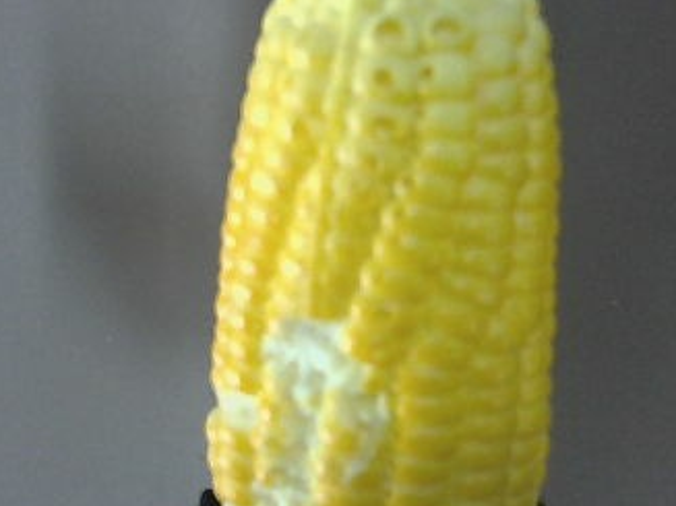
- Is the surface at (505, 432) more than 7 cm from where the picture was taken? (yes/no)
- yes
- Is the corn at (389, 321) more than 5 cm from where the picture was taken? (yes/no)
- yes
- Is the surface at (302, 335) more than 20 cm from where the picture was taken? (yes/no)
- no
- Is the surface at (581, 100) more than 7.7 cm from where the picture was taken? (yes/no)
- yes
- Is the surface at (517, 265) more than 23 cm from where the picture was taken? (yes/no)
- no
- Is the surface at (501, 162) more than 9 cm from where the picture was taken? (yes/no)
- yes
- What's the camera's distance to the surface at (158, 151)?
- The camera is 18.6 cm from the surface at (158, 151).
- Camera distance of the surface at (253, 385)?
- 12.8 cm, roughly.
